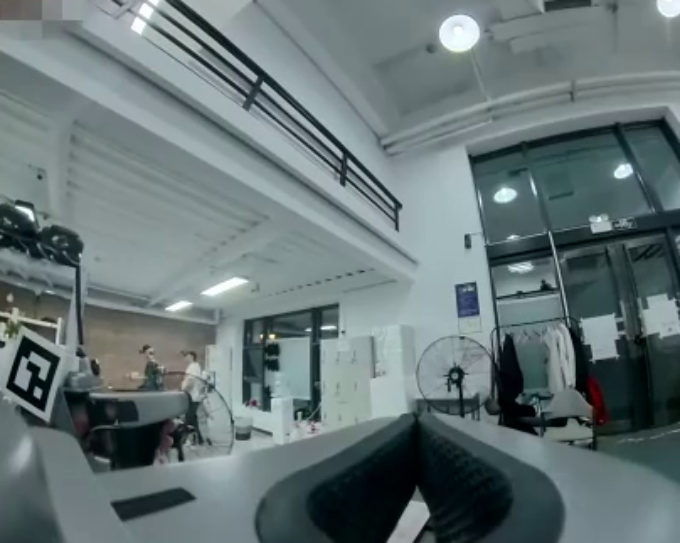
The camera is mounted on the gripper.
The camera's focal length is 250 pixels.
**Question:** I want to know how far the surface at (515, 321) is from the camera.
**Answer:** In camera coordinates, the surface at (515, 321) has a depth of 2.86 metres.

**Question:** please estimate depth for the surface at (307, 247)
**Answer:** Along the camera's viewing axis, the surface at (307, 247) is 3.56 metres out.

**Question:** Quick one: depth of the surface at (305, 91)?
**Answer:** In camera coordinates, the surface at (305, 91) has a depth of 3.08 metres.

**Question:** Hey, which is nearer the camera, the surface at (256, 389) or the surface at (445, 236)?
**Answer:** Of the surface at (256, 389) and the surface at (445, 236), the lower depth value goes to the surface at (445, 236).

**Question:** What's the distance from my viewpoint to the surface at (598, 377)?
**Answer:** The range from the camera to the surface at (598, 377) is 1.96 metres.

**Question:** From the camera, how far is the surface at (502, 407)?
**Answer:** In camera coordinates, the surface at (502, 407) has a depth of 2.32 metres.

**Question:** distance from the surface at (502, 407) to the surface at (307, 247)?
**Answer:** A straight line from the surface at (502, 407) to the surface at (307, 247) would be 3.25 metres long.

